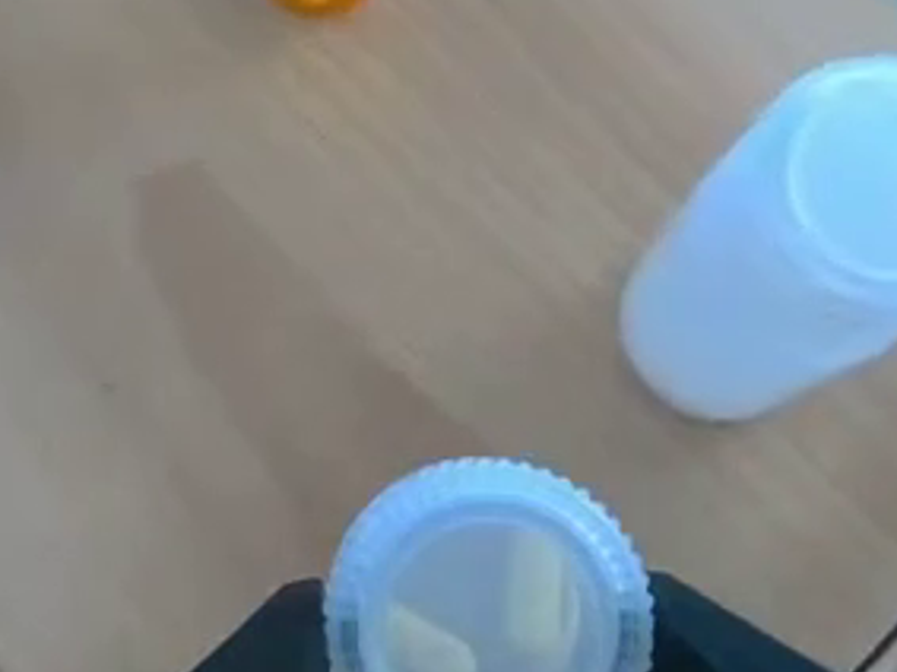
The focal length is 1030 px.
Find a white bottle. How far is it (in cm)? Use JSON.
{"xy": [844, 232], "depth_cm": 11.6}
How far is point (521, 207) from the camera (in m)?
0.179
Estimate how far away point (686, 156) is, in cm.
18.1
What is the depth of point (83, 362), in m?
0.172
